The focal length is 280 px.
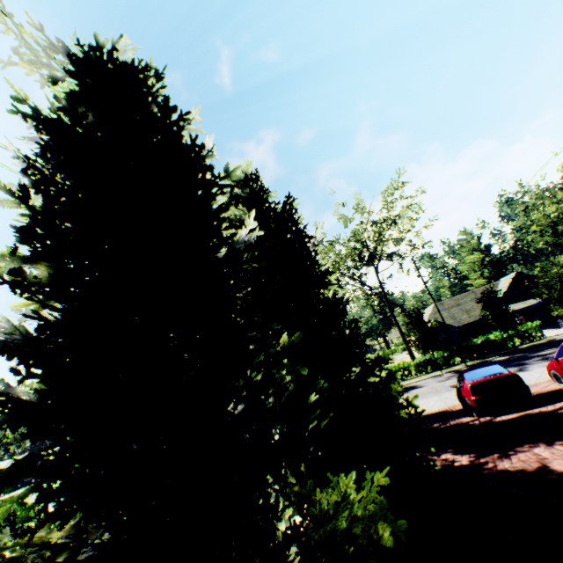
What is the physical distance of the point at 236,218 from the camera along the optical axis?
8570 mm

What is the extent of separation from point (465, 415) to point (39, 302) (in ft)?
47.2

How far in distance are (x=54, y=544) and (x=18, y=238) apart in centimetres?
251

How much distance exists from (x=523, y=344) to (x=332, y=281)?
30815 mm

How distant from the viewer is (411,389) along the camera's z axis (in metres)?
26.0

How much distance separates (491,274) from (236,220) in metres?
77.9

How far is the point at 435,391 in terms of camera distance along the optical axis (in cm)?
2202

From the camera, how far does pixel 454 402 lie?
57.4 ft

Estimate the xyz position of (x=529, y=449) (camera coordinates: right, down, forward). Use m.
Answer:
(5.49, 3.72, 6.25)

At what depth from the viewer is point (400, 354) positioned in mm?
74500

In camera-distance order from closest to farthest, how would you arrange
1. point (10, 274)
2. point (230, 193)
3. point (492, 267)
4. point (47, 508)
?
point (10, 274) < point (230, 193) < point (47, 508) < point (492, 267)

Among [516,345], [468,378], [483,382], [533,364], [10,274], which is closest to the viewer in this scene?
[10,274]

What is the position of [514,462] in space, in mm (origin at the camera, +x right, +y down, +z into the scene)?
(4879, 3790, 5902)

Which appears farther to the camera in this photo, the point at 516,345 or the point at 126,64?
the point at 516,345

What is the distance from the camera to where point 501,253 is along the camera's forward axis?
2618 inches

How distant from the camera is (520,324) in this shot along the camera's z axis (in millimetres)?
27125

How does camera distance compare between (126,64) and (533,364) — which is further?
(533,364)

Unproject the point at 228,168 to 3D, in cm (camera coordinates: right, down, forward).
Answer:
(-73, -156, 388)

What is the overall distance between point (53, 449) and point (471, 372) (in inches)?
512

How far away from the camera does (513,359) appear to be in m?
24.0

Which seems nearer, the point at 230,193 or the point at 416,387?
the point at 230,193

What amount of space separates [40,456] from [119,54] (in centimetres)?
9928

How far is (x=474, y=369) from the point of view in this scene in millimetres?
11188
